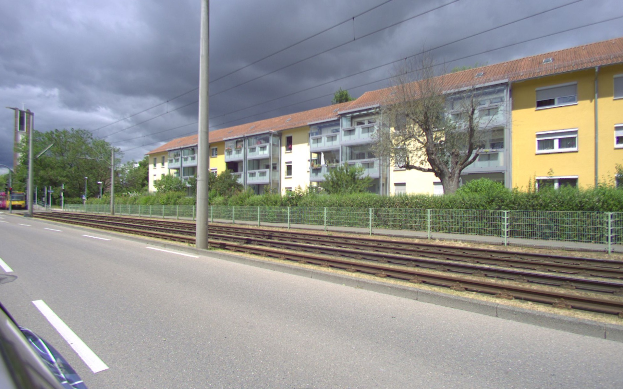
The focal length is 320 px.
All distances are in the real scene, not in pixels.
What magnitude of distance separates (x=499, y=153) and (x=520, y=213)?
809 cm

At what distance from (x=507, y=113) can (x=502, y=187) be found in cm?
748

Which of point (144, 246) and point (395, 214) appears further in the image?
point (395, 214)

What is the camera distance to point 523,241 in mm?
10832

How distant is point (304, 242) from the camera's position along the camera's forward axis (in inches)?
483

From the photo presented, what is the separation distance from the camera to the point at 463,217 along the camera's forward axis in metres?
13.5

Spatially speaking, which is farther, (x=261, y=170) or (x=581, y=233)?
(x=261, y=170)

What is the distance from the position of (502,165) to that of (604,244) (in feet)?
30.5

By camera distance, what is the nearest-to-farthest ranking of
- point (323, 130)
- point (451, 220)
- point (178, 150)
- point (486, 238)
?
point (486, 238) → point (451, 220) → point (323, 130) → point (178, 150)

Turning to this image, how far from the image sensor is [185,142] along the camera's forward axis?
162 feet

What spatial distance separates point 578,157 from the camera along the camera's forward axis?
1812 centimetres

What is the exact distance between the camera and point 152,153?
50466 millimetres

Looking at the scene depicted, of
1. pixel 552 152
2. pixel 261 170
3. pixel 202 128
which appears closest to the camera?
pixel 202 128

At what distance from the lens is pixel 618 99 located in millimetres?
17173

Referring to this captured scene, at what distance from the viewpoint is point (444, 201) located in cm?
1410

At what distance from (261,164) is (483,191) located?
25.6 meters

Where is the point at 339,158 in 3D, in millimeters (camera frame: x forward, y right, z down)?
(27560, 2807, -2909)

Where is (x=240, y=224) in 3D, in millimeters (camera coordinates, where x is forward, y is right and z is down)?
(20036, -4085, 1898)

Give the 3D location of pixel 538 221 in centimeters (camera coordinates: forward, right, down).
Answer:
(1180, 843, 100)

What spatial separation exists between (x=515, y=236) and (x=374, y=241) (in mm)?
5453

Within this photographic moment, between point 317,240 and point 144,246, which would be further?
point 317,240

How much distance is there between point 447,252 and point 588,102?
16.2 m

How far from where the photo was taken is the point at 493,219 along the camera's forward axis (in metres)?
12.9
